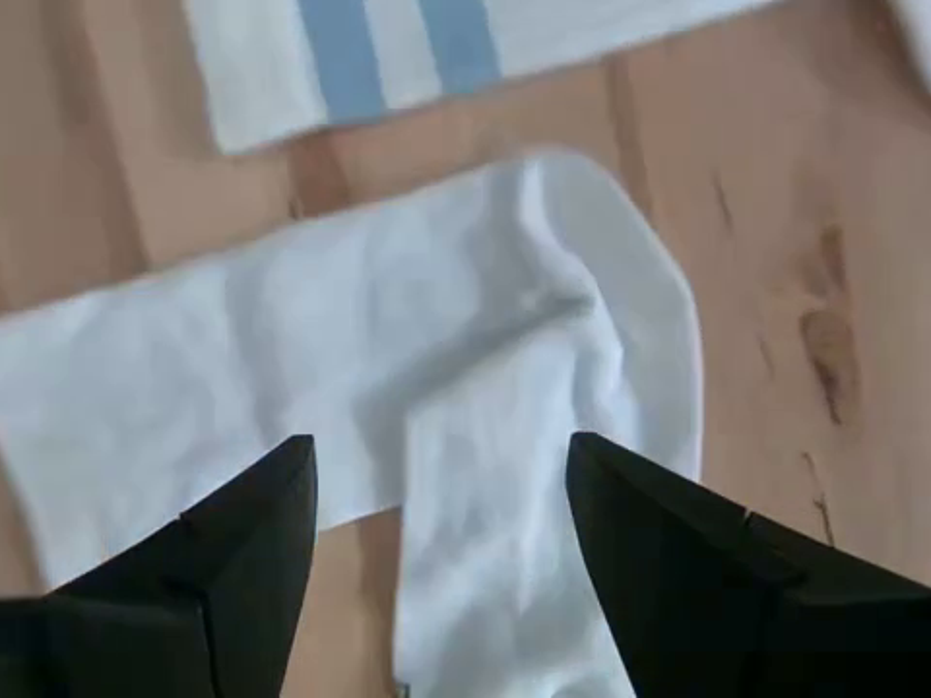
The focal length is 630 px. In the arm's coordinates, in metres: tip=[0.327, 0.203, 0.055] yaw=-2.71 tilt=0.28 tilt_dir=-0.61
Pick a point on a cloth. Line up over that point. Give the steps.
Cloth: pixel (454, 322)
Going straight down, the gripper lands at: (460, 395)
Gap right in the picture ≈ -0.002 m
Gap up in the picture ≈ 0.020 m
Picture right, in the arm's axes = (cos(yaw), sin(yaw)) = (cos(-2.71), sin(-2.71)) = (-0.908, -0.418)
Picture up, in the arm's axes = (-sin(yaw), cos(yaw)) = (0.418, -0.908)
Move = gap right * picture right + gap up * picture up = -0.002 * (-0.908, -0.418) + 0.020 * (0.418, -0.908) = (0.010, -0.017) m
New position = tip + move = (0.327, 0.203) + (0.010, -0.017) = (0.337, 0.186) m
Length of the move = sqrt(0.010^2 + (-0.017)^2) = 0.01972 m
Lined up before moving (within 0.02 m)? 0.01972 < 0.02, so yes
